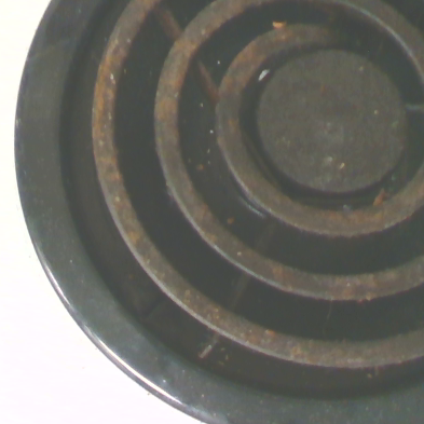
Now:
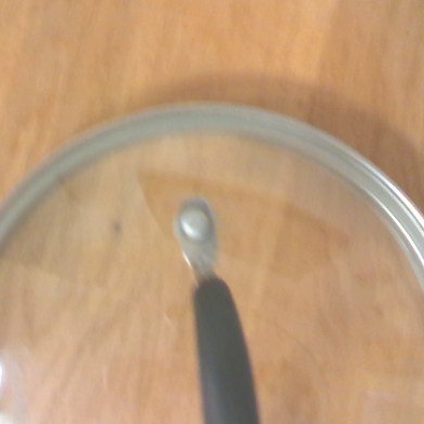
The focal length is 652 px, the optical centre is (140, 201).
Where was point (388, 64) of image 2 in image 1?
out of view
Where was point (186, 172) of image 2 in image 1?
out of view
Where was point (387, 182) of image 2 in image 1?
out of view
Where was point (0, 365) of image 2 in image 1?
out of view
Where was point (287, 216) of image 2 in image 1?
out of view
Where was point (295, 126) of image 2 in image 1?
out of view
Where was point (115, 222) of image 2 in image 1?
out of view
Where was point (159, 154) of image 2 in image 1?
out of view
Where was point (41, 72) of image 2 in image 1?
out of view
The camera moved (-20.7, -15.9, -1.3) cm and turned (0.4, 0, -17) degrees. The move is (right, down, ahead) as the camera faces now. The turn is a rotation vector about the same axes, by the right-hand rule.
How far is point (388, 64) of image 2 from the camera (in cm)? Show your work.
Match in image 1: out of view, so can't triangulate
Depth ~ 23.3 cm
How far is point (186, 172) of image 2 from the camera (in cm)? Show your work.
Match in image 1: out of view, so can't triangulate
Depth ~ 22.9 cm
